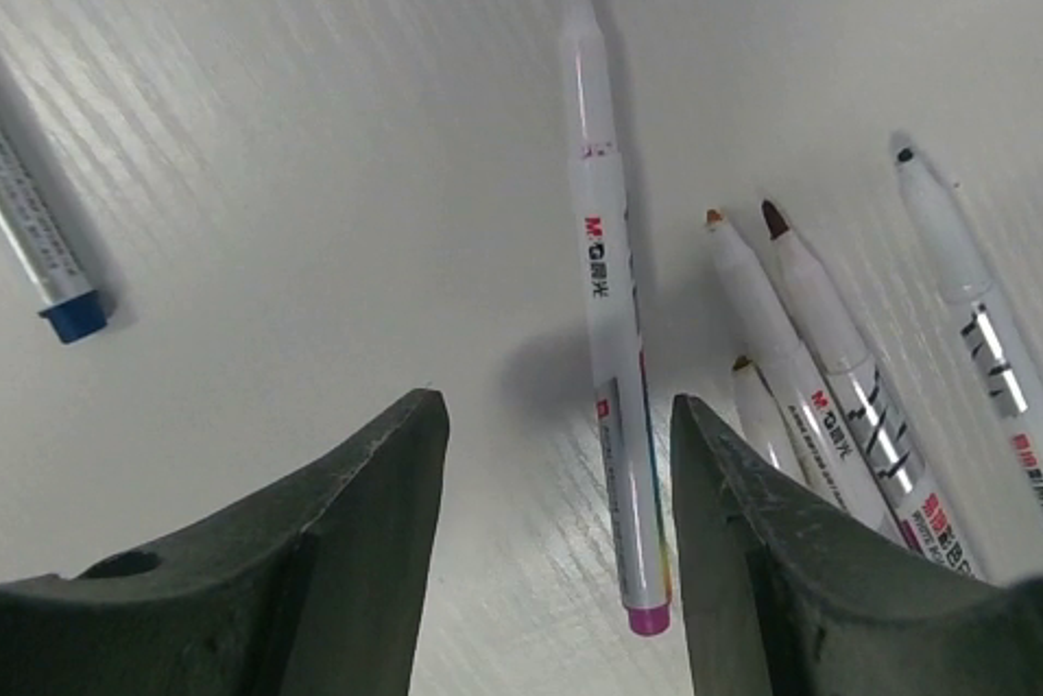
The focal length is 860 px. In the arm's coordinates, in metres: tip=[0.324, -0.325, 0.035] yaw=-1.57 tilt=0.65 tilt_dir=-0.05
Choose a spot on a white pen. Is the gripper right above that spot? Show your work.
White pen: at (982, 324)
Where the gripper would land: (595, 382)
Offset right in the picture ≈ 0.074 m
Offset up in the picture ≈ 0.012 m
Picture right, in the arm's axes = (cos(yaw), sin(yaw)) = (cos(-1.57), sin(-1.57)) = (0.001, -1.000)
Picture up, in the arm's axes = (-sin(yaw), cos(yaw)) = (1.000, 0.001)
Move = offset right × picture right + offset up × picture up = 0.074 × (0.001, -1.000) + 0.012 × (1.000, 0.001) = (0.012, -0.074) m
Target = tip + move = (0.324, -0.325) + (0.012, -0.074) = (0.336, -0.399) m
Length of the move = √(0.012² + (-0.074)²) = 0.075 m
Lined up (within 0.02 m)? 0.075 ≥ 0.02, so no
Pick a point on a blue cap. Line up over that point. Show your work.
Blue cap: at (77, 317)
Where the gripper would land: (595, 382)
Offset right in the picture ≈ -0.099 m
Offset up in the picture ≈ 0.015 m
Picture right, in the arm's axes = (cos(yaw), sin(yaw)) = (cos(-1.57), sin(-1.57)) = (0.001, -1.000)
Picture up, in the arm's axes = (-sin(yaw), cos(yaw)) = (1.000, 0.001)
Move = offset right × picture right + offset up × picture up = -0.099 × (0.001, -1.000) + 0.015 × (1.000, 0.001) = (0.015, 0.099) m
Target = tip + move = (0.324, -0.325) + (0.015, 0.099) = (0.339, -0.226) m
Length of the move = √(0.015² + 0.099²) = 0.100 m
Lined up to begin with (within 0.02 m)? 0.100 ≥ 0.02, so no
